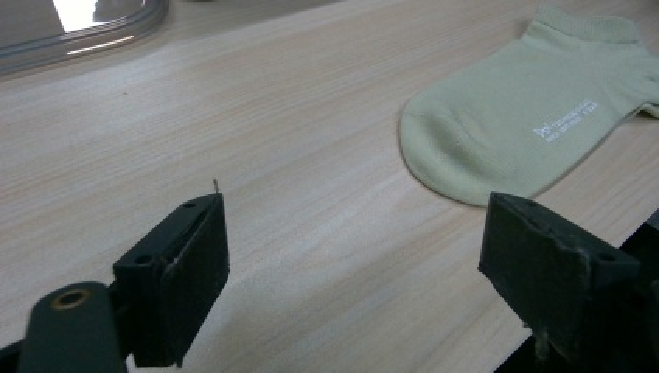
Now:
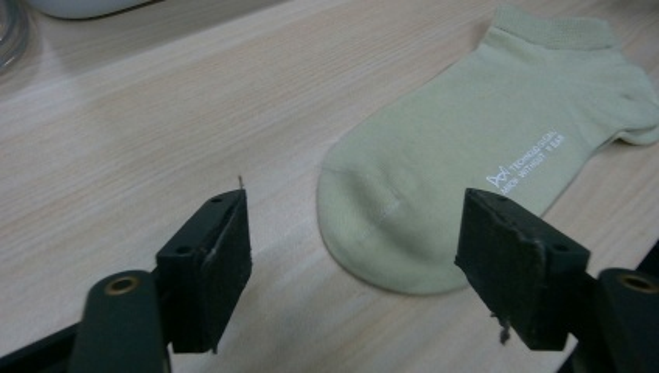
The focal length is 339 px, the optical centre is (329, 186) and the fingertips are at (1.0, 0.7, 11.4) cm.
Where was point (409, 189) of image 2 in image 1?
[473, 129]
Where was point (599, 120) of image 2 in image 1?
[627, 94]
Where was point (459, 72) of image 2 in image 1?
[508, 53]
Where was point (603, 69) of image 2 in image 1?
[630, 58]
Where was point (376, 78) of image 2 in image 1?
[439, 54]
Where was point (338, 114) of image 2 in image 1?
[411, 77]
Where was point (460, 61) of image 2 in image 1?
[508, 46]
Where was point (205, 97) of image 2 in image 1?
[304, 59]
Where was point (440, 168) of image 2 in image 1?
[496, 119]
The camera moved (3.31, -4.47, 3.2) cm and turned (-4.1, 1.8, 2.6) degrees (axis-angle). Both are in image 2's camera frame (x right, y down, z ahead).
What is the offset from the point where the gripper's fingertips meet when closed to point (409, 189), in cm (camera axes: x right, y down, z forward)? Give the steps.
Match in image 1: (473, 129)
Lens distortion: small
Corrected for the turn = (473, 129) rotated by (4.1, -1.8, -2.6) degrees = (459, 98)
Parallax in y = 98 − 189 = -91 px
Pixels from centre = 98 − 186 = -88 px
Depth = (focal length × move down − pixels from centre × move ahead) ÷ parallax = (339 × (-4.47) − (-88) × 3.2) ÷ (-91) = (-1515.33 − (-281.6)) ÷ (-91) = -1233.73 ÷ (-91) = 13.6 cm
Right of the camera = (x − centre x) × depth ÷ focal length = (409 − 329) × 13.6 ÷ 339 = 3.2 cm
Down from the camera = (y − centre y) × depth ÷ focal length = (189 − 186) × 13.6 ÷ 339 = 0.1 cm
From the fingertips = (right, down, depth) − fingertips = (3.2, 0.1, 13.6) − (1.0, 0.7, 11.4) = (2.2, -0.6, 2.2) cm
Between the fingers? no
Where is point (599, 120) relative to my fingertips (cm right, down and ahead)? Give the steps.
Match in image 1: (627, 94)
Lens distortion: small
Corrected for the turn = (627, 94) rotated by (4.1, -1.8, -2.6) degrees = (610, 57)
Parallax in y = 57 − 120 = -63 px
Pixels from centre = 57 − 186 = -129 px
Depth = (focal length × move down − pixels from centre × move ahead) ÷ parallax = (339 × (-4.47) − (-129) × 3.2) ÷ (-63) = (-1515.33 − (-412.8)) ÷ (-63) = -1102.53 ÷ (-63) = 17.5 cm
Right of the camera ≈ 14.1 cm
Down from the camera ≈ -3.5 cm
From the fingertips = (right, down, depth) − fingertips = (14.1, -3.5, 17.5) − (1.0, 0.7, 11.4) = (13.1, -4.2, 6.1) cm
Between the fingers? no
